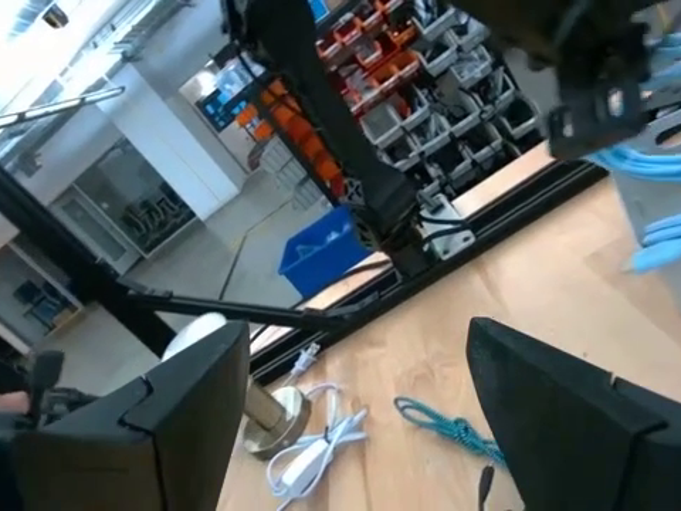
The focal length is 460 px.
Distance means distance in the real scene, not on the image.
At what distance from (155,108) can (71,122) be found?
962 millimetres

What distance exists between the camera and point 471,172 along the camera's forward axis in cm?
227.5

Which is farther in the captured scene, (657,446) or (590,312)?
(590,312)

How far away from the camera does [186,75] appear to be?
5.23 metres

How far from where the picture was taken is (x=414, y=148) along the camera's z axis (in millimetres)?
2214

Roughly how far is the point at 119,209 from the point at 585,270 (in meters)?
5.86

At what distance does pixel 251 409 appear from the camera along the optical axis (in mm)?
549

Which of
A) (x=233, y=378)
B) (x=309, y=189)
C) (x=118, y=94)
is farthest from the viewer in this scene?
(x=118, y=94)

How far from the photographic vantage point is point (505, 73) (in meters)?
2.20

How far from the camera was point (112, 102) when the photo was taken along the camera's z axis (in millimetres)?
5243

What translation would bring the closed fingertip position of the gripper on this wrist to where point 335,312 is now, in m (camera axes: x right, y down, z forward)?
(-0.012, 0.063, 0.545)

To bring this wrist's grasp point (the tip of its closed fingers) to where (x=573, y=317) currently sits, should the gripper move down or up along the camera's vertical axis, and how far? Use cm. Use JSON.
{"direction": "down", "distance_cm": 3.9}

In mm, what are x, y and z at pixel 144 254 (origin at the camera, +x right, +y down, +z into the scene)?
(-2504, -8, 5659)

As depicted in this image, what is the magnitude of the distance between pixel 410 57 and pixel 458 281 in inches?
69.53

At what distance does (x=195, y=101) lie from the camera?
5401 millimetres

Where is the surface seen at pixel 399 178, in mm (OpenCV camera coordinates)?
(71, -95, 566)

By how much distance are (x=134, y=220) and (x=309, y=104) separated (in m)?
5.67

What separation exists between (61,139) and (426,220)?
5.74 meters

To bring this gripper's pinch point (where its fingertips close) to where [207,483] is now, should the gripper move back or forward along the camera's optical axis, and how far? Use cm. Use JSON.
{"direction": "back", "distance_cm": 3.4}

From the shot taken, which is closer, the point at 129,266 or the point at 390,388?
the point at 390,388

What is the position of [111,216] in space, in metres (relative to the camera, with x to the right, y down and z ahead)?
(-2.827, -0.480, 5.449)

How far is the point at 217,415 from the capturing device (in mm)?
79

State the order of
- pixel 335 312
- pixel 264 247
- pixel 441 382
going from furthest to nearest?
pixel 264 247, pixel 335 312, pixel 441 382

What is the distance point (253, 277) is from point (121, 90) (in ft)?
10.22

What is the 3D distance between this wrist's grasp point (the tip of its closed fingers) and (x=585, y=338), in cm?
37.3

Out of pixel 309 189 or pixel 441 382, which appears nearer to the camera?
pixel 441 382

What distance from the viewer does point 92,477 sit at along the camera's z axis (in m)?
0.04
